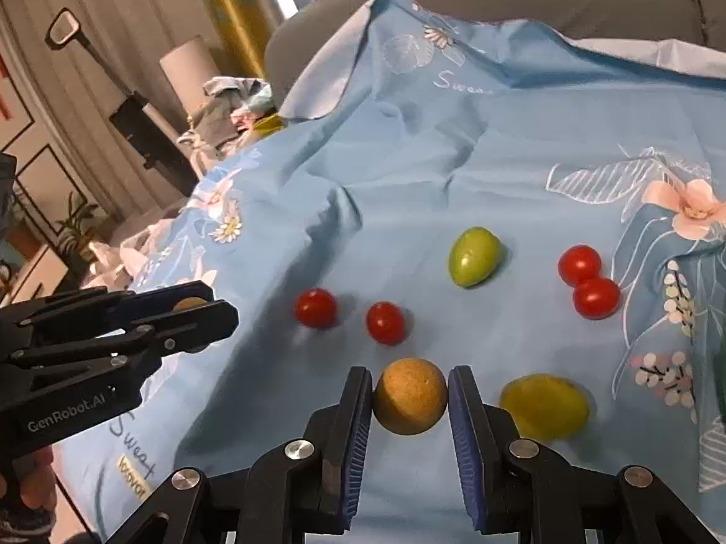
If I flick the yellow-green fruit located at x=548, y=409 sideways toward whichever left-or-right border of the image is farthest, does it go right or left?
Left.

If depth keying removed only the more distant of the green fruit located at x=475, y=254 and the yellow-green fruit located at x=548, y=409, would the yellow-green fruit located at x=548, y=409 disappear from the picture?
No.

